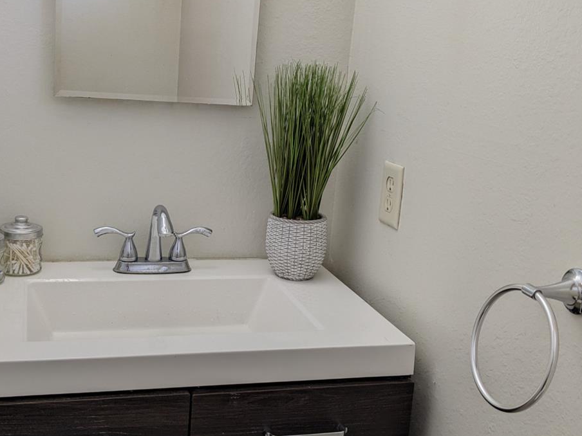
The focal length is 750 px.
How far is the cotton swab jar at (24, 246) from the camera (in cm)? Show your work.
Endpoints: (21, 215), (21, 276)
Actual size ≈ 11.9 cm
Size in pixels = 276 - 215 = 61 px
Depth = focal length * actual size / size in pixels = 750 * 11.9 / 61 = 146.3 cm
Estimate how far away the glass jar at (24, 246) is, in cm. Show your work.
Endpoints: (21, 216), (21, 276)
Actual size ≈ 11.9 cm
Size in pixels = 276 - 216 = 60 px
Depth = focal length * actual size / size in pixels = 750 * 11.9 / 60 = 148.8 cm
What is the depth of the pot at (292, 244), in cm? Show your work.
Endpoints: (296, 219), (296, 281)
Actual size ≈ 12.8 cm
Size in pixels = 281 - 219 = 62 px
Depth = focal length * actual size / size in pixels = 750 * 12.8 / 62 = 154.8 cm
